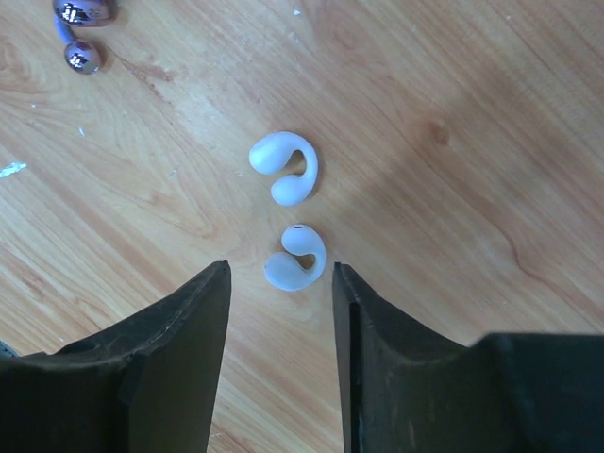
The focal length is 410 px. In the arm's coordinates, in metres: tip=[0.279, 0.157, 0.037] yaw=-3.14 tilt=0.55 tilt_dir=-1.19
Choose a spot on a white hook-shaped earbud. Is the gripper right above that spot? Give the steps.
White hook-shaped earbud: at (290, 277)
Going straight down, the gripper lands at: (288, 253)
Gap right in the image ≈ 0.001 m
Gap up in the image ≈ -0.010 m
Image right, in the arm's axes = (cos(yaw), sin(yaw)) = (cos(-3.14), sin(-3.14)) = (-1.000, -0.002)
Image up, in the arm's axes = (-sin(yaw), cos(yaw)) = (0.002, -1.000)
Move = gap right · image right + gap up · image up = 0.001 · (-1.000, -0.002) + (-0.010) · (0.002, -1.000) = (-0.001, 0.010) m
Target = tip + move = (0.279, 0.157) + (-0.001, 0.010) = (0.278, 0.167) m
Length of the move = √((-0.001)² + 0.010²) = 0.010 m
Lined up (within 0.02 m)? 0.010 < 0.02, so yes
